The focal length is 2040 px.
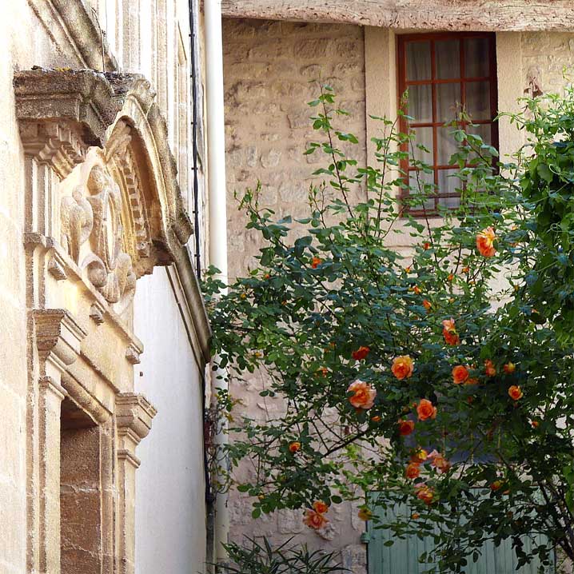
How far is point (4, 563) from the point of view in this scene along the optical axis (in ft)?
14.5

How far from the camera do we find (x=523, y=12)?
14591mm

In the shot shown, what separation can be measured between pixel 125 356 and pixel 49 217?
1881 mm

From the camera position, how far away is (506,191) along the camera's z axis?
10.9 m

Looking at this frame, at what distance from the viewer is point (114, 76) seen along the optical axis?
589 centimetres

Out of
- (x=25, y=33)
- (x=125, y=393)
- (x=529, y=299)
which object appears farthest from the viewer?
(x=529, y=299)

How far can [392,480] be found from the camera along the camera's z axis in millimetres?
11604

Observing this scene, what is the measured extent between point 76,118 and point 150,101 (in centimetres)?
149

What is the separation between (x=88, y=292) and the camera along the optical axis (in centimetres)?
577

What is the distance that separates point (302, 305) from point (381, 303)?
2.27 feet

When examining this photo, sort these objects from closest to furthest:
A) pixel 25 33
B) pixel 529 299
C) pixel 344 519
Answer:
pixel 25 33
pixel 529 299
pixel 344 519

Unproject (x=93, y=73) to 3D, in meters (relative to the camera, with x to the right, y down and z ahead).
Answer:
(-0.47, -0.52, 4.92)

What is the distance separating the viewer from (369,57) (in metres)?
15.3

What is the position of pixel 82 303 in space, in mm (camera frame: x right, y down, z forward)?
(-575, 46, 5726)

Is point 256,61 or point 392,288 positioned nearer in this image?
point 392,288

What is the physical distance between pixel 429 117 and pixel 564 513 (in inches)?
221

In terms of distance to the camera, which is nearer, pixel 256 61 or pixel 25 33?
pixel 25 33

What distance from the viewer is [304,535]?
559 inches

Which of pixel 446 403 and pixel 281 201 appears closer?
pixel 446 403

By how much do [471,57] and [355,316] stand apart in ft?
17.8

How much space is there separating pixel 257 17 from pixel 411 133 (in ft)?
11.1

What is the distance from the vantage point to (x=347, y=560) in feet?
46.1

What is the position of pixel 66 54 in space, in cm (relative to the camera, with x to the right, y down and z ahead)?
(-60, -63, 555)
